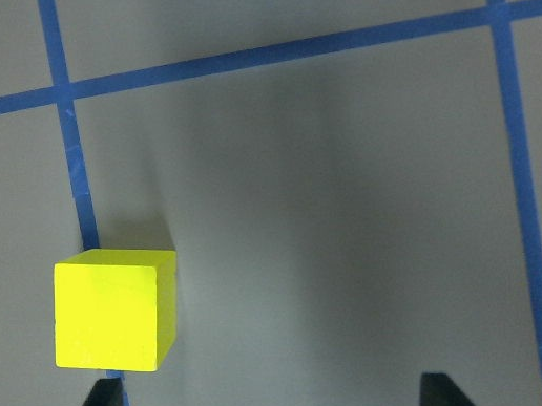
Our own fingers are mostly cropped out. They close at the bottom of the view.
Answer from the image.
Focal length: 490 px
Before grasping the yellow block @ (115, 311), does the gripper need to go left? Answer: yes
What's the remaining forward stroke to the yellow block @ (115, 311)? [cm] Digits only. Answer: 6.8
